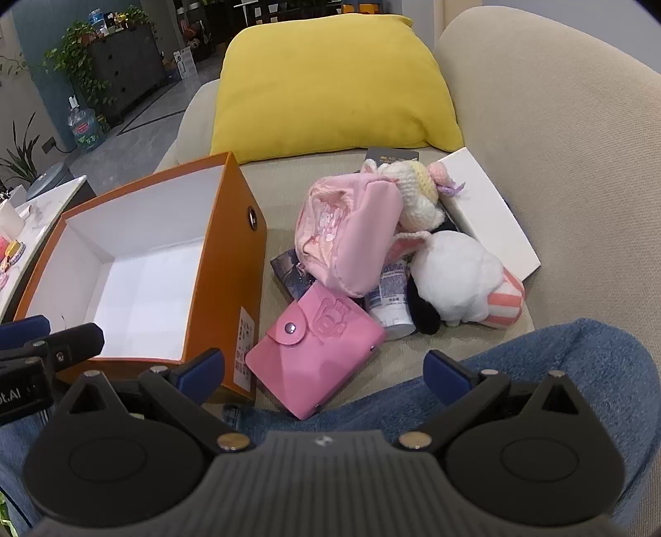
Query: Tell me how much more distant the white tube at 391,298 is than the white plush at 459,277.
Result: Estimated 3.8 cm.
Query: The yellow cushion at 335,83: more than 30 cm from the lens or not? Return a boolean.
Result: true
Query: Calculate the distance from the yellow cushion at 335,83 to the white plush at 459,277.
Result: ~39.7 cm
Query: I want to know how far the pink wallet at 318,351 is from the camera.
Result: It's 25.7 cm away.
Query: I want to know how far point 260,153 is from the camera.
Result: I'd estimate 49.6 cm.
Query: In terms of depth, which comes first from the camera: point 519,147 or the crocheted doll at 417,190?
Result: The crocheted doll at 417,190, I think.
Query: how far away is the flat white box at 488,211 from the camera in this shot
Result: Estimated at 28.6 cm.
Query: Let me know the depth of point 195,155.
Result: About 63.6 cm.
